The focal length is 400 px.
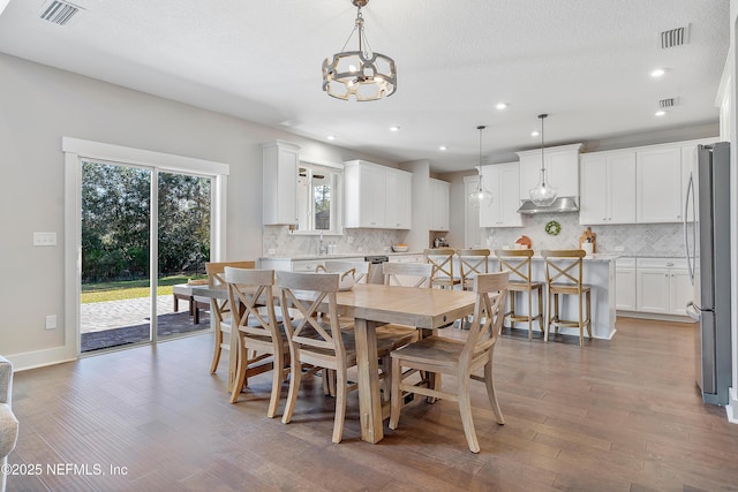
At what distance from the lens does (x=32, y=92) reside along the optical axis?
361 centimetres

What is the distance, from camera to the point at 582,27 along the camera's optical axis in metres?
3.04

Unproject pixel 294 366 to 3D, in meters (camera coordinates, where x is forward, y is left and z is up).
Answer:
(2.47, 0.45, -0.74)

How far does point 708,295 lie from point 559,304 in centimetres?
206

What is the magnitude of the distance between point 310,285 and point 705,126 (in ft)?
20.7

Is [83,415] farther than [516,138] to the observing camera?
No

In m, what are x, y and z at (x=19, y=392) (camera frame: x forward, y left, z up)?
(2.98, 2.58, -1.08)

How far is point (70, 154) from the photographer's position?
3830 mm

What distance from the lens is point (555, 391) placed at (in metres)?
2.98

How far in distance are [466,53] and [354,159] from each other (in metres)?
3.90

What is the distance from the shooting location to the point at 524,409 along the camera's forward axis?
2.66 m

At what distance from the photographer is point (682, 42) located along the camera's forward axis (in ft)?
10.5

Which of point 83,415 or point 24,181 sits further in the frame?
point 24,181

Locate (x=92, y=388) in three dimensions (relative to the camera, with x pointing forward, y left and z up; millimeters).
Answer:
(3059, 2088, -1081)

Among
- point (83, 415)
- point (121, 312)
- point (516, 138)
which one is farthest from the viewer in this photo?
point (516, 138)

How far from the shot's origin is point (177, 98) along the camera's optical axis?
452 cm

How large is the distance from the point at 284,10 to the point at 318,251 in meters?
4.03

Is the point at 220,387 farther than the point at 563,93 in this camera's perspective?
No

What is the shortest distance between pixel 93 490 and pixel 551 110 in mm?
5428

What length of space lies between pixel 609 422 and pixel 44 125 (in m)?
5.06

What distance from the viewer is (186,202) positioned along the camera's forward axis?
4.87m

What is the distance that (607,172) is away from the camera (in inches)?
241

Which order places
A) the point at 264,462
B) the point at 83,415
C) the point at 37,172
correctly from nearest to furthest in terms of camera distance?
the point at 264,462 → the point at 83,415 → the point at 37,172
